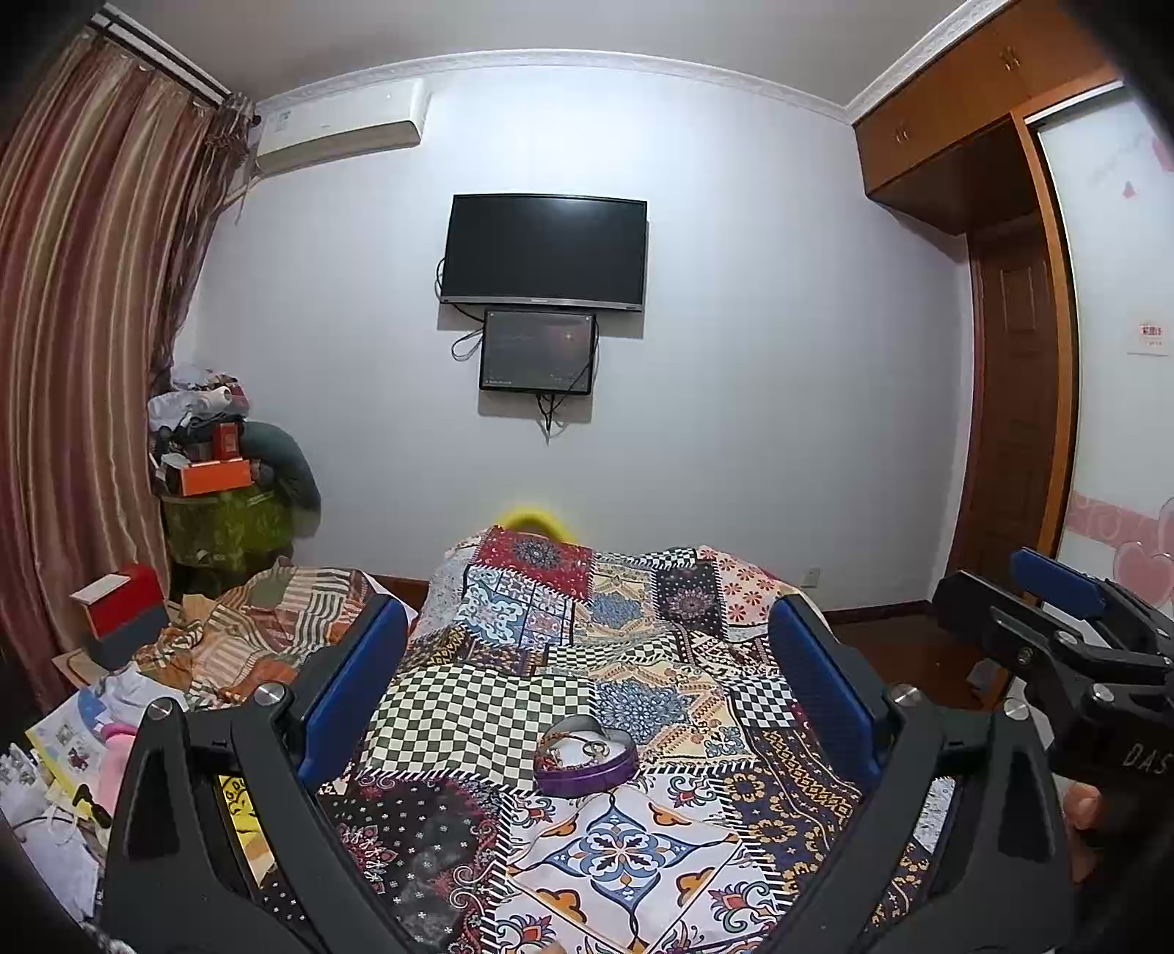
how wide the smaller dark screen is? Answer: 0.40 m
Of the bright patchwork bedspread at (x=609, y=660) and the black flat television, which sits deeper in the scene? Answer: the black flat television
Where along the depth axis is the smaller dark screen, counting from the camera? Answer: 1.53 m
